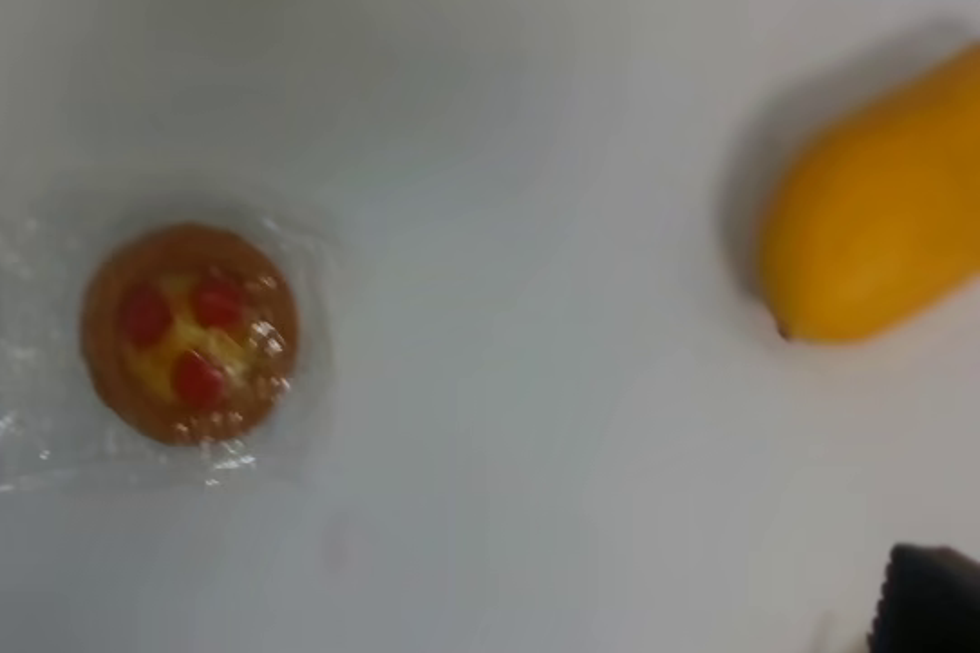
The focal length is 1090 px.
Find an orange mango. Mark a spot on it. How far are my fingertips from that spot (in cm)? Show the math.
Where the fingertips would meet: at (439, 635), depth ≈ 12.0 cm
Orange mango: at (883, 205), depth ≈ 32.0 cm
Forward = object depth - fingertip depth = 32.0 - 12.0 = 20.0 cm
Right of the fingertips ≈ 13.7 cm
Down from the fingertips ≈ -7.4 cm
Distance = sqrt(forward^2 + right^2 + down^2) = sqrt(20.0^2 + 13.7^2 + (-7.4)^2) = 25.3 cm
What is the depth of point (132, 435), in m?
0.385
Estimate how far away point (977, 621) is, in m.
0.102
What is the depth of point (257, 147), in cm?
39.5
